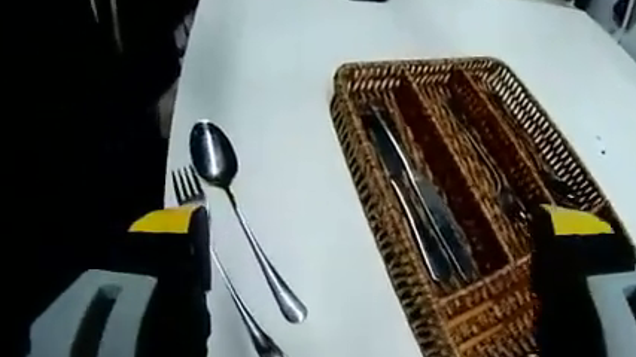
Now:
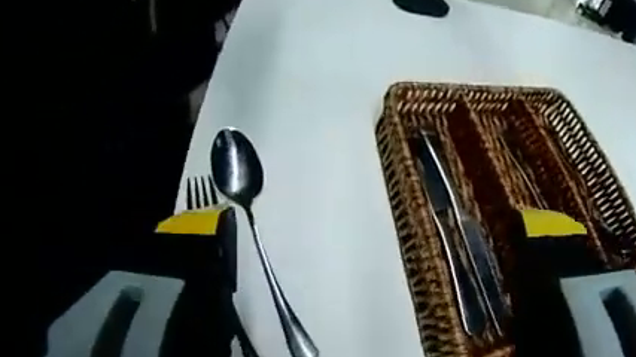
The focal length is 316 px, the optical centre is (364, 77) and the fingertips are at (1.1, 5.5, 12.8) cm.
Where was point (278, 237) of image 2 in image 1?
[258, 213]
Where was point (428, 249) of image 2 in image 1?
[384, 203]
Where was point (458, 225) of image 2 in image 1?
[412, 185]
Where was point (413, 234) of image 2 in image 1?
[371, 193]
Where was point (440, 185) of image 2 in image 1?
[393, 152]
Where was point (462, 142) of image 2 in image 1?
[409, 112]
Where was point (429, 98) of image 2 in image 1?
[375, 76]
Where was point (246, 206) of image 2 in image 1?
[226, 187]
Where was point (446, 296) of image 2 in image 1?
[406, 243]
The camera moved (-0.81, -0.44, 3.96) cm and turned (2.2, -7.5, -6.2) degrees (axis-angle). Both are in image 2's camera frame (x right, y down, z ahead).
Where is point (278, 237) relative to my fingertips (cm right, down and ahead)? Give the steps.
Match in image 1: (258, 213)
Lens distortion: too large to triangulate
Depth by eye ≈ 21.3 cm
Right of the camera ≈ -6.6 cm
Down from the camera ≈ 12.3 cm
Offset = (right, down, depth) - fingertips = (-6.6, 12.3, 21.3) - (1.1, 5.5, 12.8) = (-7.7, 6.8, 8.5) cm
Between the fingers? no
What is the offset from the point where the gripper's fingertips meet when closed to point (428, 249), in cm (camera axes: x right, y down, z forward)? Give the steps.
Match in image 1: (384, 203)
Lens distortion: too large to triangulate
Depth by eye ≈ 18.9 cm
Right of the camera ≈ 4.3 cm
Down from the camera ≈ 11.7 cm
Offset = (right, down, depth) - fingertips = (4.3, 11.7, 18.9) - (1.1, 5.5, 12.8) = (3.2, 6.2, 6.1) cm
Between the fingers? no
